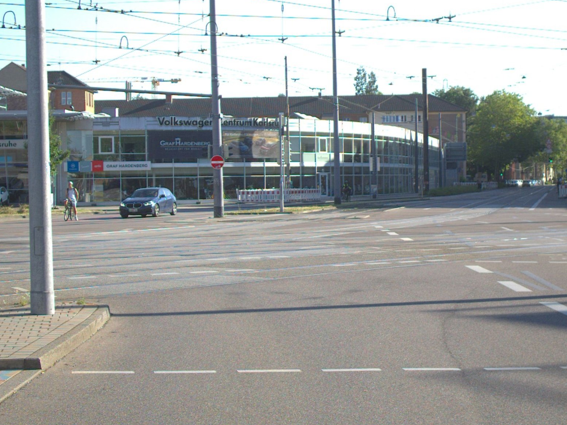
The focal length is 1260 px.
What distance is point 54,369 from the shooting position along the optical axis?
1033 centimetres

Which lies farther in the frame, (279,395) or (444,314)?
(444,314)

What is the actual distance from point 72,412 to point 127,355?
293 cm

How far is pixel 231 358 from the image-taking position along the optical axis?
446 inches

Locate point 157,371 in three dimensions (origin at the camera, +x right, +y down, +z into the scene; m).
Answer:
(-1.05, 1.32, 10.49)

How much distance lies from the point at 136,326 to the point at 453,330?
3.46 meters

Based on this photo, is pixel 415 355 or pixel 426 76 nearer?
pixel 415 355

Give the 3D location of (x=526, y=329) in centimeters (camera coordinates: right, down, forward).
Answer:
(270, 129, 1398)

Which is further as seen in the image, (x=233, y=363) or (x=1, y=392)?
(x=233, y=363)

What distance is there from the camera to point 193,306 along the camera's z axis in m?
15.9

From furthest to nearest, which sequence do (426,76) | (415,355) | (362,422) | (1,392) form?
(426,76)
(415,355)
(1,392)
(362,422)

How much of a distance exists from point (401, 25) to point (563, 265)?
37.6 ft

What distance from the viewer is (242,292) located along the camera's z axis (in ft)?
58.6

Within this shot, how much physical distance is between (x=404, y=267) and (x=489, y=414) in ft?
45.2

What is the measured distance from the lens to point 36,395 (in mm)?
9217

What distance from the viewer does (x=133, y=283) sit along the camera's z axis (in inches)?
765

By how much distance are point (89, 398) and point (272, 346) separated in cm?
351

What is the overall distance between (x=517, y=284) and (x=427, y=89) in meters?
41.4

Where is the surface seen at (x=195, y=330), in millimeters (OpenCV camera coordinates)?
(-947, 1262, 13546)

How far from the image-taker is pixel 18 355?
1052cm

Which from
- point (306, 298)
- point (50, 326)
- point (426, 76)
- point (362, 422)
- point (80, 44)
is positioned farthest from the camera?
point (426, 76)

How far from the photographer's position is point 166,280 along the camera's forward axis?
20142 millimetres

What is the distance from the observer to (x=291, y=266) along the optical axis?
2314cm
